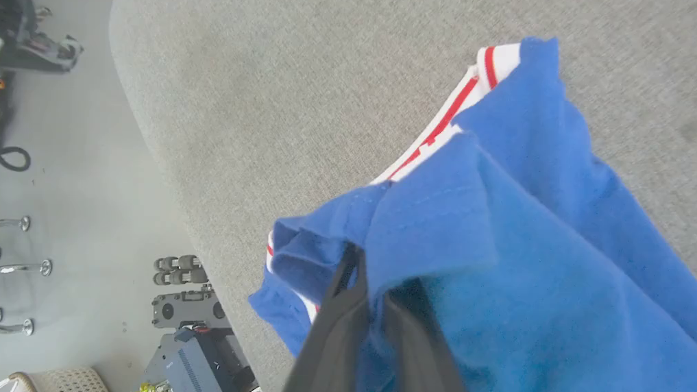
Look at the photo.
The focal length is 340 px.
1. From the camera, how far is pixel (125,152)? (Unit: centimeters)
125.7 cm.
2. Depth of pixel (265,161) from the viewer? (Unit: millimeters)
230 mm.
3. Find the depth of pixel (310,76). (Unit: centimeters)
21.8 cm.
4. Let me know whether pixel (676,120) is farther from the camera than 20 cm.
Nope.
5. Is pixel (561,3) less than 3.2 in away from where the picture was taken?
Nope.
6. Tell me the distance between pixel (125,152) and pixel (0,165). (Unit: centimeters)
106.9 cm.
